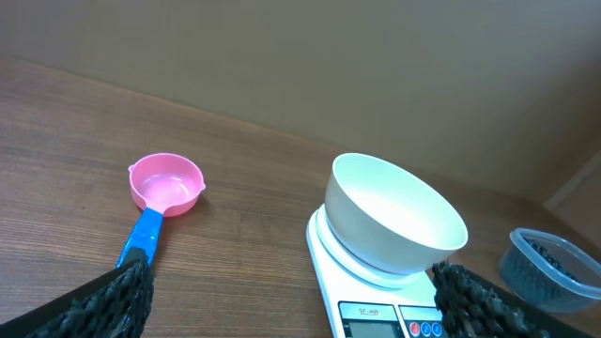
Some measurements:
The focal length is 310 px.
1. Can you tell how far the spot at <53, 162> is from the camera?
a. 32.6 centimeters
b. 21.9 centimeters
a
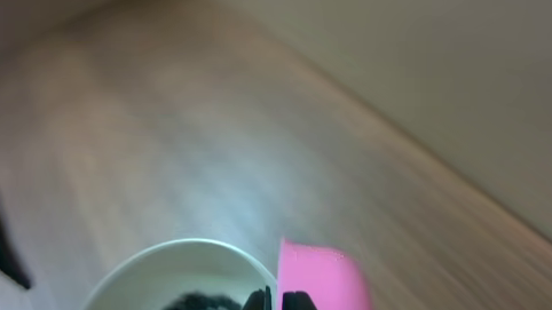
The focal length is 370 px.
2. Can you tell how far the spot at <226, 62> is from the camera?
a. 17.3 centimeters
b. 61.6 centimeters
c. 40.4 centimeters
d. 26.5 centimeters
b
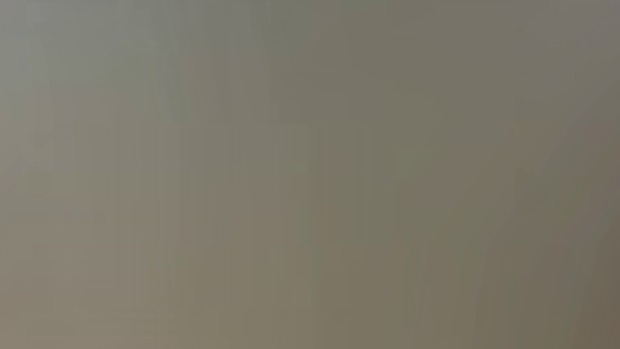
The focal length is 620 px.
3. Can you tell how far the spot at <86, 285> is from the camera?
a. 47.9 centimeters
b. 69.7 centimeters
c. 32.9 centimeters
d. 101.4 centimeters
b
